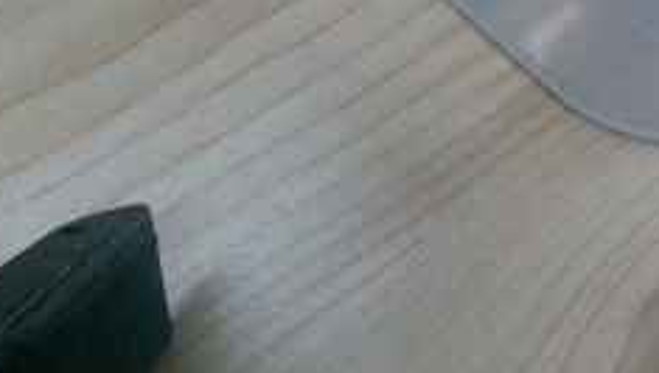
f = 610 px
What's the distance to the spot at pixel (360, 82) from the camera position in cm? 11.6 cm.
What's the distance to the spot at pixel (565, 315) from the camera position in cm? 9.1 cm.
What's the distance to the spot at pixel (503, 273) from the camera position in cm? 9.6 cm.
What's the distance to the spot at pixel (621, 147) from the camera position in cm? 10.4 cm.
